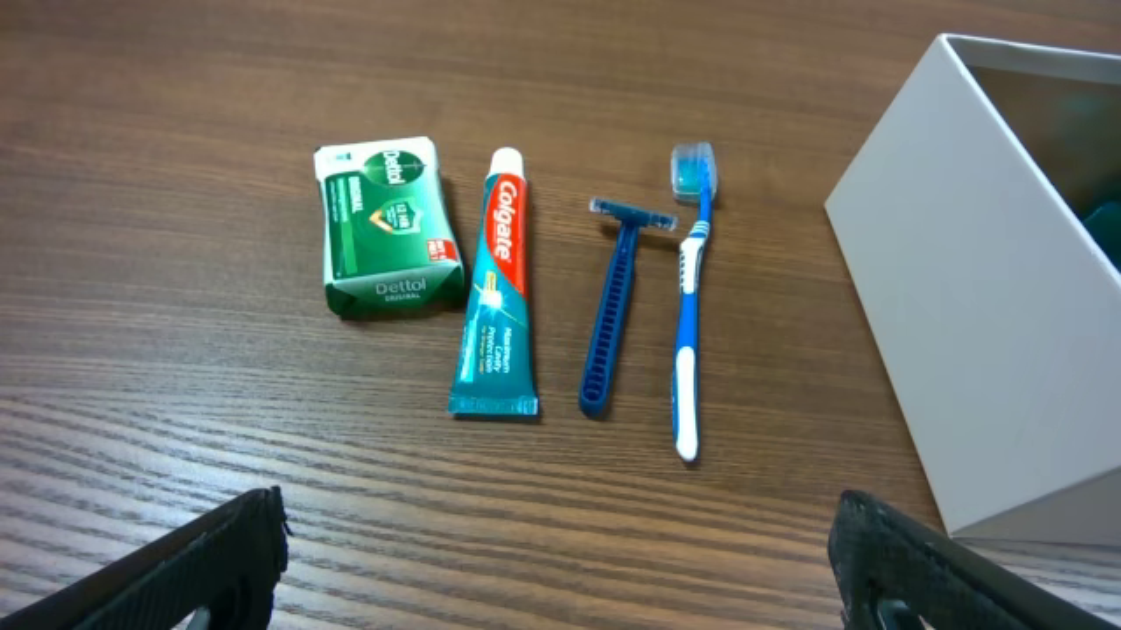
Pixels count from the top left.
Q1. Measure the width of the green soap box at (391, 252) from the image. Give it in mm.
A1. 51 mm

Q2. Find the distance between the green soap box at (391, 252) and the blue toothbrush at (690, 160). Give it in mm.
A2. 179 mm

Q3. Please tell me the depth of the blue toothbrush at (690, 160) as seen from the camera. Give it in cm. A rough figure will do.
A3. 32 cm

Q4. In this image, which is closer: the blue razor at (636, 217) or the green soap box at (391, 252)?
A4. the green soap box

